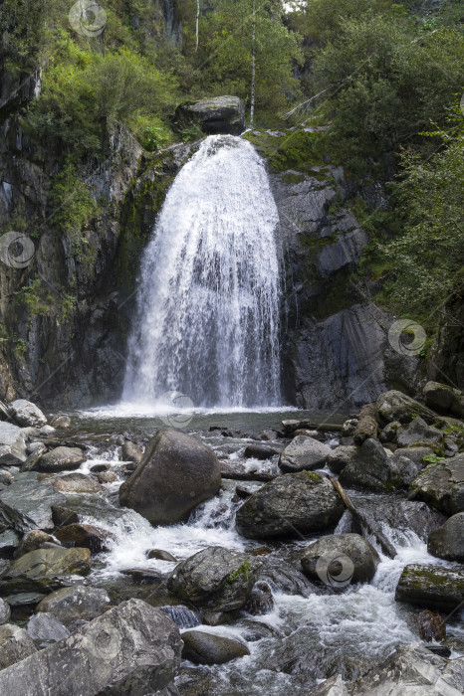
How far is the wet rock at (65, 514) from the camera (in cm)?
643.0
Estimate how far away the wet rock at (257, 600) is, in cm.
483.2
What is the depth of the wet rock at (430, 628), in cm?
439.1
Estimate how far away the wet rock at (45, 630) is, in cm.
404.3
